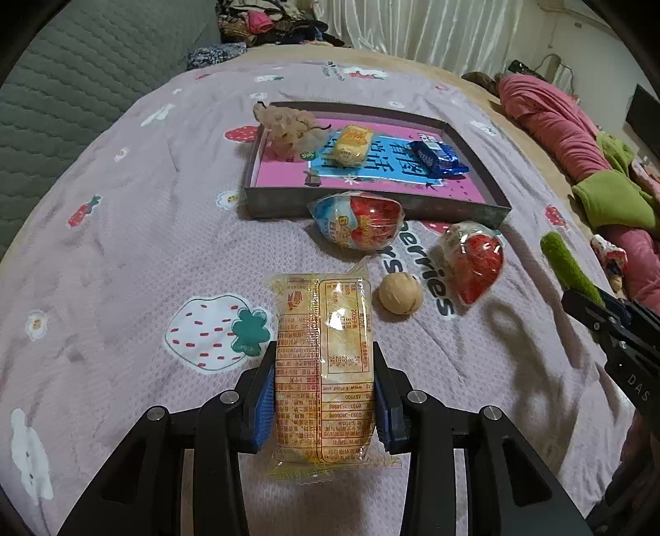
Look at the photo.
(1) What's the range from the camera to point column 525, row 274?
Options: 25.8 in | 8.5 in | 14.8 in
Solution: 8.5 in
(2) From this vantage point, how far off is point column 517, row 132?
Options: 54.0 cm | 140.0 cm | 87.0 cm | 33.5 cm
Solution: 54.0 cm
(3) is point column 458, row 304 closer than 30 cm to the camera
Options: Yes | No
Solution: Yes
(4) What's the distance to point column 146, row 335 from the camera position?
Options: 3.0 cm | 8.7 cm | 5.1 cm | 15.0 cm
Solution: 15.0 cm
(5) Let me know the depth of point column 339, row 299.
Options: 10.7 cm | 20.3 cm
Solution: 10.7 cm
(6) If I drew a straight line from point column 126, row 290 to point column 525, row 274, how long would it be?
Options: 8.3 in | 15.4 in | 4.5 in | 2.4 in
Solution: 15.4 in
